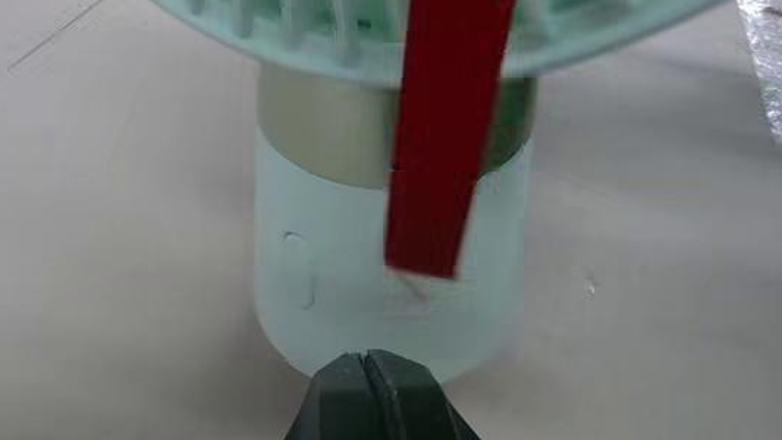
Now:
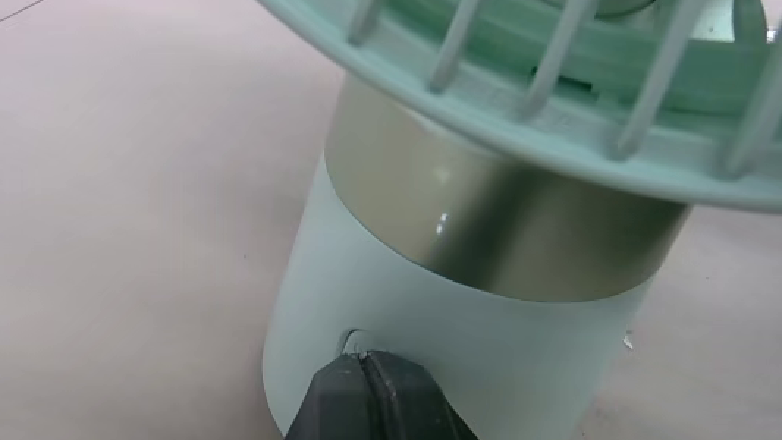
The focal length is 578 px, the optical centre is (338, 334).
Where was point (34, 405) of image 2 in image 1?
[130, 363]
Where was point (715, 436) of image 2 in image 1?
[661, 361]
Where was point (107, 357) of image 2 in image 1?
[179, 324]
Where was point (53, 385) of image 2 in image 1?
[141, 347]
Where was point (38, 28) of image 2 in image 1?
[83, 49]
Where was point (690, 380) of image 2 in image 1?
[645, 318]
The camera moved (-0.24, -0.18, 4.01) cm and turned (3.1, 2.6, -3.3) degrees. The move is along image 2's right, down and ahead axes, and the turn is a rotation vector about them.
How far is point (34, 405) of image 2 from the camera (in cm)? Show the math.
In image 1: (130, 363)
Lens distortion: small
With the camera's turn undone = (130, 363) rotated by (-3.1, -2.6, 3.3) degrees = (97, 382)
Disparity in x = 97 - 34 = 63 px
Pixels from centre = 97 - 338 = -241 px
Depth = (focal length * move right - pixels from centre * move ahead) / disparity = (578 * (-0.24) - (-241) * 4.01) / 63 = (-138.72 - (-966.41)) / 63 = 827.69 / 63 = 13.1 cm
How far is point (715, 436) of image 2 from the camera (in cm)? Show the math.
In image 1: (661, 361)
Lens distortion: small
With the camera's turn undone = (661, 361) rotated by (-3.1, -2.6, 3.3) degrees = (626, 409)
Disparity in x = 626 - 715 = -89 px
Pixels from centre = 626 - 338 = 288 px
Depth = (focal length * move right - pixels from centre * move ahead) / disparity = (578 * (-0.24) - 288 * 4.01) / (-89) = (-138.72 - 1154.88) / (-89) = -1293.6 / (-89) = 14.5 cm
